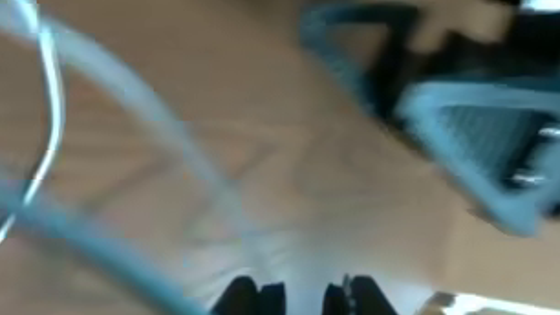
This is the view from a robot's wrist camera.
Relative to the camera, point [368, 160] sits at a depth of 640 mm.
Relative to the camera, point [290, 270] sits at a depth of 495 mm.
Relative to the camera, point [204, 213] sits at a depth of 375 mm.
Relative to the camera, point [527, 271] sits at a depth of 952 mm.
